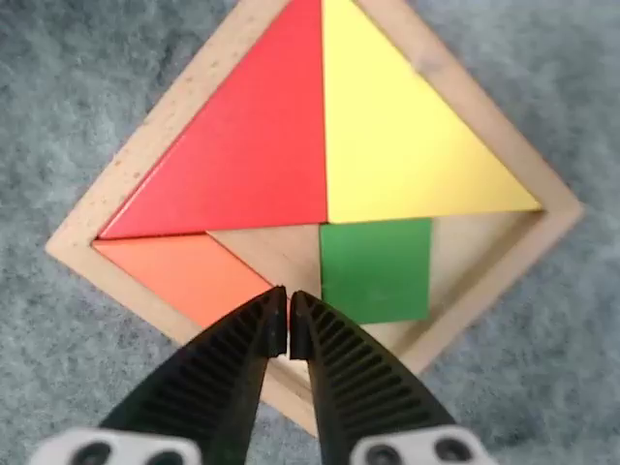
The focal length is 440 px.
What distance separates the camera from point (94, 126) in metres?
0.134

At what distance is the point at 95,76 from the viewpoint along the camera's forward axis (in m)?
0.130

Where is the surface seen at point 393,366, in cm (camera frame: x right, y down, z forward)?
(1.9, 3.0, 9.6)

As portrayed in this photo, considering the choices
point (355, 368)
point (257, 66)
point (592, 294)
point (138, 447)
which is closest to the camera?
point (138, 447)

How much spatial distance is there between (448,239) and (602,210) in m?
0.056

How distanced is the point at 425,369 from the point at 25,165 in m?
0.154

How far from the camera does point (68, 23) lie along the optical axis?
126mm

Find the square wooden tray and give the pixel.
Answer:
(155, 145)

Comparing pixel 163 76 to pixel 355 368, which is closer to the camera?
pixel 355 368

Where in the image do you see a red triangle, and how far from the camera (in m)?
(252, 145), 0.131 m

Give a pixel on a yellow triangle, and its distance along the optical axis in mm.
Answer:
(407, 135), 133 mm

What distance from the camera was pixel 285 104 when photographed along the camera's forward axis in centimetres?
12.8

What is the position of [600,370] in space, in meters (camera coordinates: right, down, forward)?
(0.117, 0.057, 0.175)

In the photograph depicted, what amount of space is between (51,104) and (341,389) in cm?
11.6

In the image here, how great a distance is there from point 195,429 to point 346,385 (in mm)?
30

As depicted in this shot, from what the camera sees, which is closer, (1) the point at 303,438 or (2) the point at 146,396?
(2) the point at 146,396

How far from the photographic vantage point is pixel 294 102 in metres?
0.128

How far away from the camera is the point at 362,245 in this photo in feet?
0.461

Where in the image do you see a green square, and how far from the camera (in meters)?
[377,269], 0.143 meters

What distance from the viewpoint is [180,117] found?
5.03 inches

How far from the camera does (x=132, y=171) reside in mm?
131
